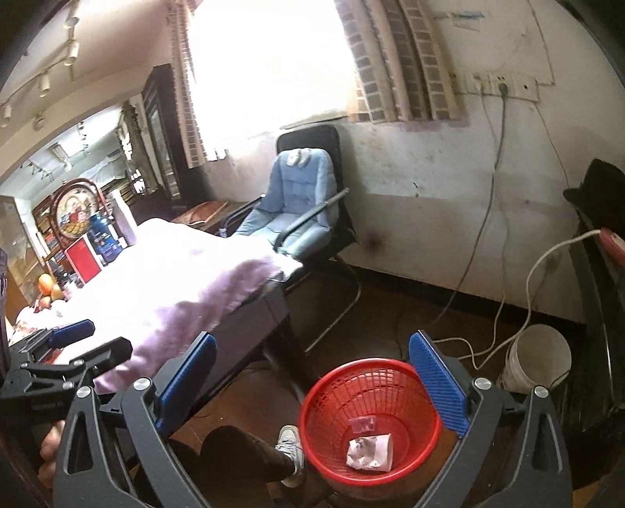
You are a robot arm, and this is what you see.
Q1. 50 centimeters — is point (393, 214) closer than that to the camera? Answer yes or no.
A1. no

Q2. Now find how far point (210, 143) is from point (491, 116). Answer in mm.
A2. 1455 millimeters

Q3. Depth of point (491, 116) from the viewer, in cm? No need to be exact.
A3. 50 centimeters

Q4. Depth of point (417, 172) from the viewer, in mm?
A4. 822 millimeters

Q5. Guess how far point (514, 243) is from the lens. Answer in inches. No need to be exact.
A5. 27 inches

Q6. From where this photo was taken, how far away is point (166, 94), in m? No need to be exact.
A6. 1.31 meters

